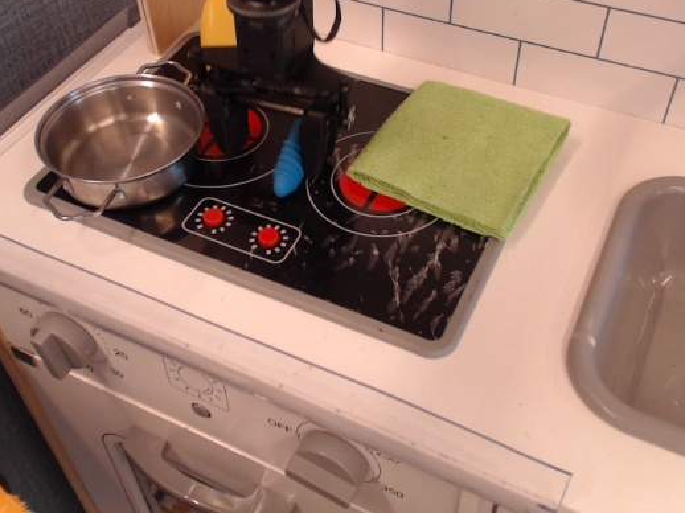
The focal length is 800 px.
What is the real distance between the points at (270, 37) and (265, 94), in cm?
4.5
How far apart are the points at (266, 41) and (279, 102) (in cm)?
4.4
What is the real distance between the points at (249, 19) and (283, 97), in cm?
5.5
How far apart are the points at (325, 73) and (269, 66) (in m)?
0.033
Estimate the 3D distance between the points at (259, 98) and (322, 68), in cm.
4.2
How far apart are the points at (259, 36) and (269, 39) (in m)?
0.006
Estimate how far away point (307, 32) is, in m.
0.469
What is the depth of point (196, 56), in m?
0.467
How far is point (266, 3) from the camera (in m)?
0.419
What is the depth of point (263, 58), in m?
0.443
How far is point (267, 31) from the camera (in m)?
0.430
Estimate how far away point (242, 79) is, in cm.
47.8
